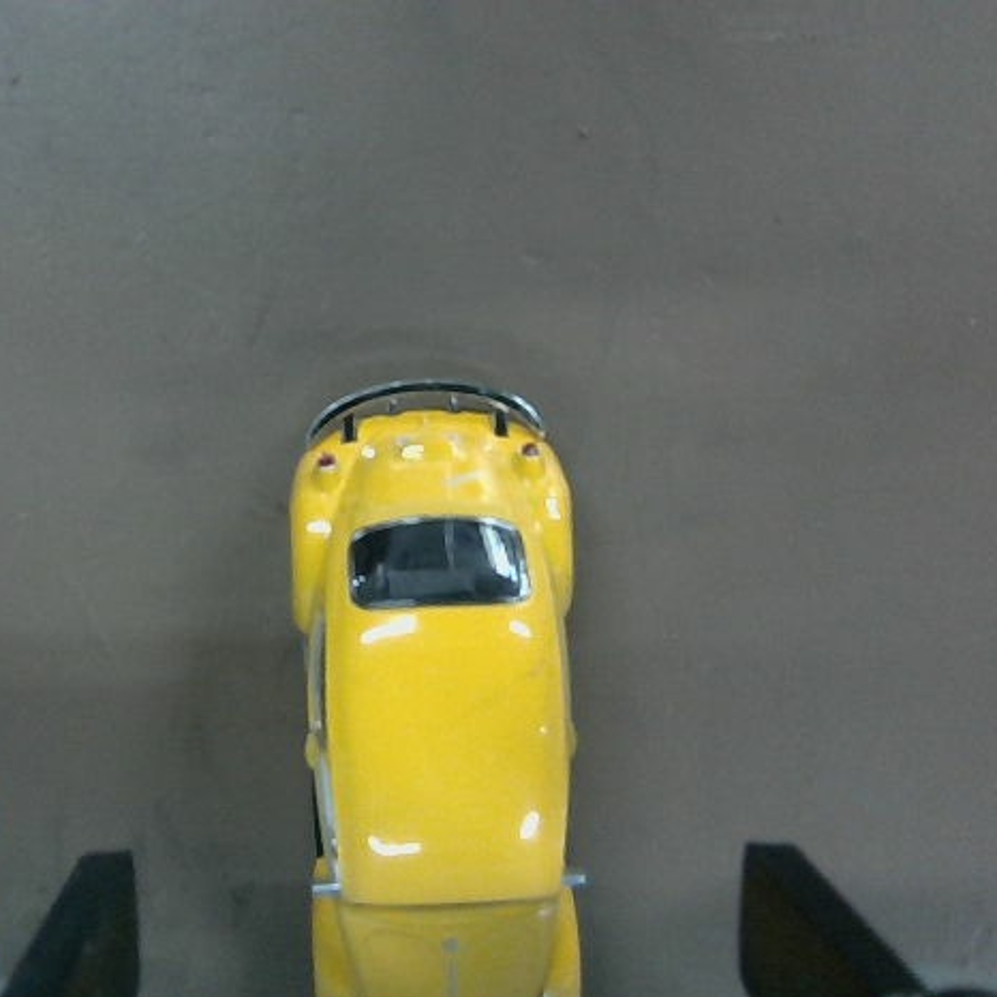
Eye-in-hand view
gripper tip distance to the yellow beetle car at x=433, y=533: 5.6 centimetres
